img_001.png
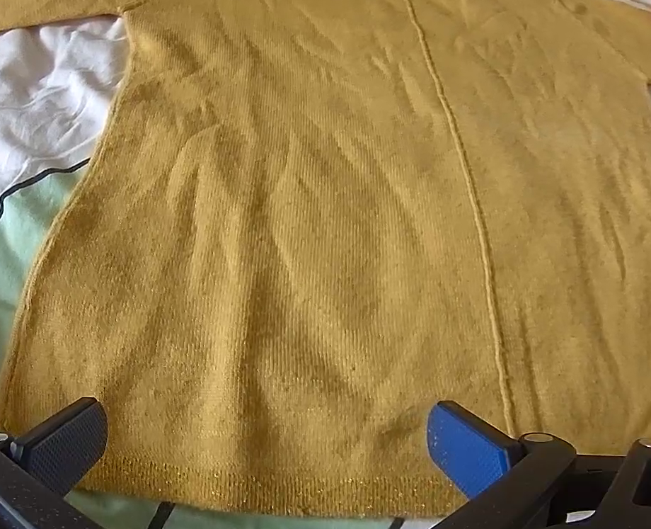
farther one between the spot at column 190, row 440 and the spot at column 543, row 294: spot at column 543, row 294
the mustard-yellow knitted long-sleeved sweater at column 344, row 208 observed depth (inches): 9.8
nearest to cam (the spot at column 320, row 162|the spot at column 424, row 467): spot at column 424, row 467
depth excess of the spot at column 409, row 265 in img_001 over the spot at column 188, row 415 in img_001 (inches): 1.8
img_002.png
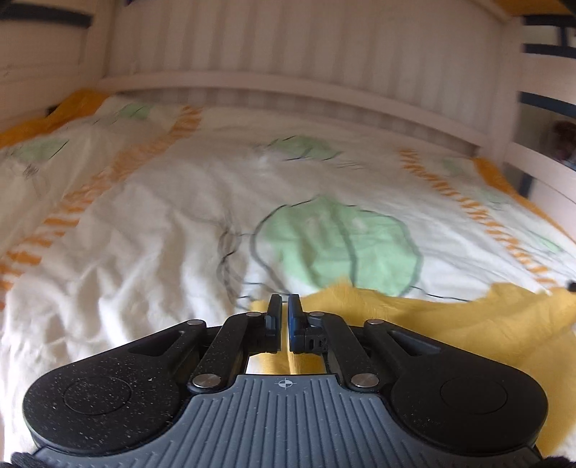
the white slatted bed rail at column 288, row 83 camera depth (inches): 35.2
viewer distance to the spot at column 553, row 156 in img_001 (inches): 11.3
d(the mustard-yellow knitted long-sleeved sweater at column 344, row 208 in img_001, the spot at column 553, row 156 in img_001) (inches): 5.4
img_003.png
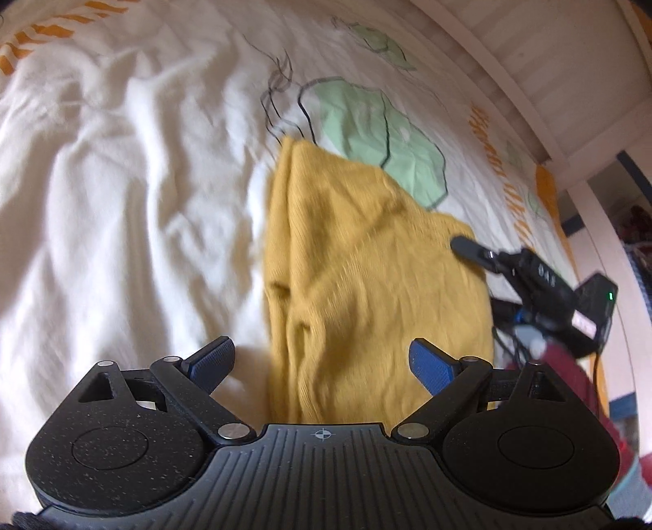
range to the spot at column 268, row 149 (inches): 8.7
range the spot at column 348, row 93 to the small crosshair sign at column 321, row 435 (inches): 16.4
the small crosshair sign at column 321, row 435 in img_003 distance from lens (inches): 2.4
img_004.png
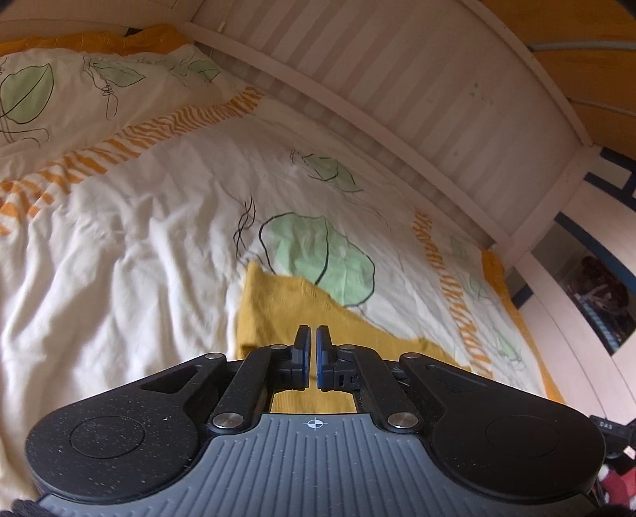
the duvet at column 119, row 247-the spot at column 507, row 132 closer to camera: duvet at column 119, row 247
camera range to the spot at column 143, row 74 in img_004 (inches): 19.6
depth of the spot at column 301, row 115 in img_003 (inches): 11.0
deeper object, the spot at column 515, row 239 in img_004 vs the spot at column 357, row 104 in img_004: spot at column 515, row 239 in img_004
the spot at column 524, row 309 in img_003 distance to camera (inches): 8.8
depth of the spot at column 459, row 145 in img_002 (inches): 40.6
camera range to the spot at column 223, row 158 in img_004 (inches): 22.8
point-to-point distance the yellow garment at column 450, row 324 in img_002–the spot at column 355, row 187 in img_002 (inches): 15.1
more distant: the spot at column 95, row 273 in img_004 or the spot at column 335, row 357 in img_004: spot at column 95, row 273 in img_004
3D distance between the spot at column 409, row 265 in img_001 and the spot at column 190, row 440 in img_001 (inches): 4.7
